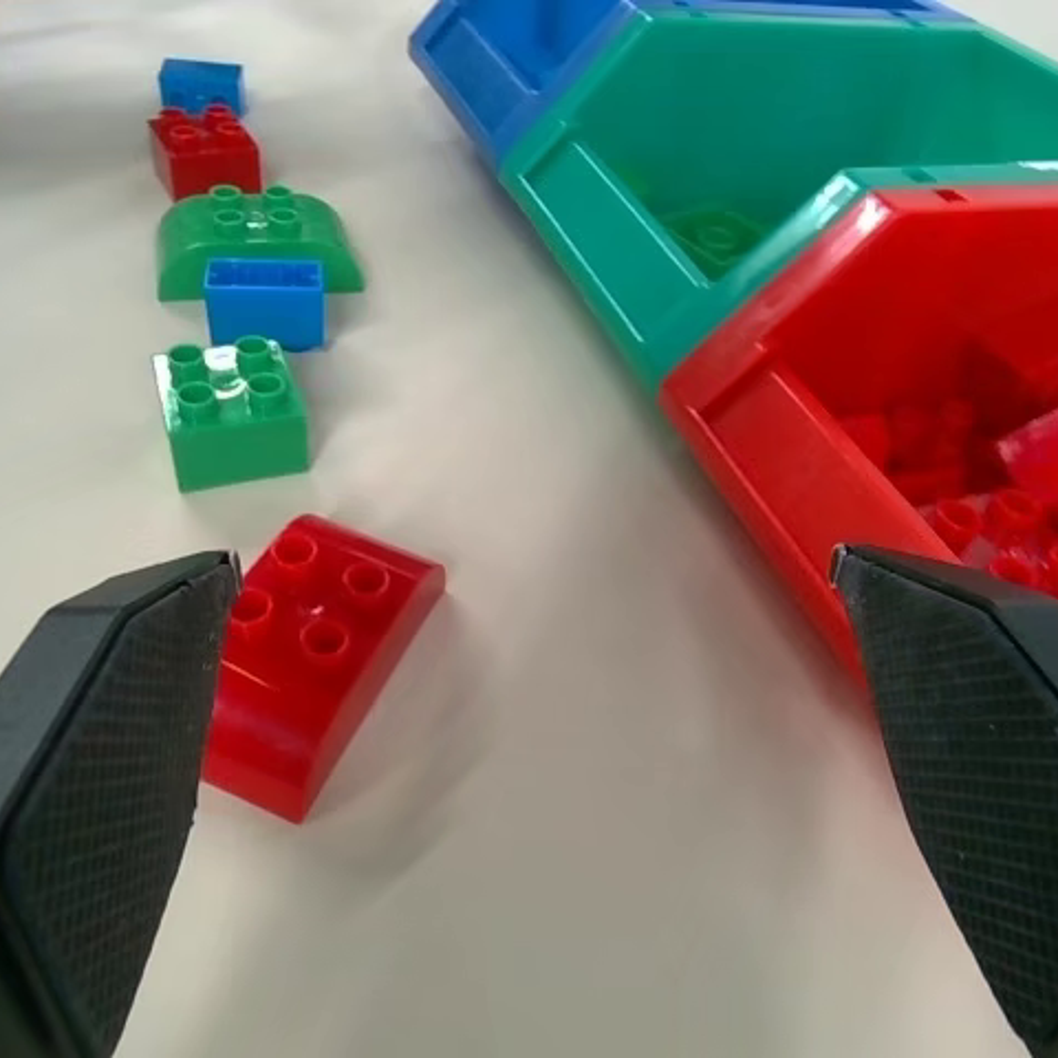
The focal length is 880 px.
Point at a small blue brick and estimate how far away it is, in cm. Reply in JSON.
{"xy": [265, 300], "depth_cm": 24.1}
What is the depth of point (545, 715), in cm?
17.8
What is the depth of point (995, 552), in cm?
18.6
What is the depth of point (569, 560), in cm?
20.9
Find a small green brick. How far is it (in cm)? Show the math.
Pixel: (239, 411)
Opposite edges: (222, 346), (245, 481)
Size in the image = sqrt((245 - 222)^2 + (481 - 346)^2) = 137 px
Actual size ≈ 3.5 cm
Depth = focal length * actual size / size in the image = 880 * 3.5 / 137 = 22.5 cm
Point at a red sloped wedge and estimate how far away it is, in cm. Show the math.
Pixel: (318, 664)
Opposite edges: (219, 787), (371, 539)
Size in the image = sqrt((371 - 219)^2 + (787 - 539)^2) = 291 px
Actual size ≈ 5.7 cm
Depth = focal length * actual size / size in the image = 880 * 5.7 / 291 = 17.2 cm
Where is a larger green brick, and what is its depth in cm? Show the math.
Pixel: (261, 241)
Opposite edges: (157, 246), (346, 236)
Size in the image = sqrt((346 - 157)^2 + (246 - 236)^2) = 189 px
Actual size ≈ 5.8 cm
Depth = focal length * actual size / size in the image = 880 * 5.8 / 189 = 27.0 cm
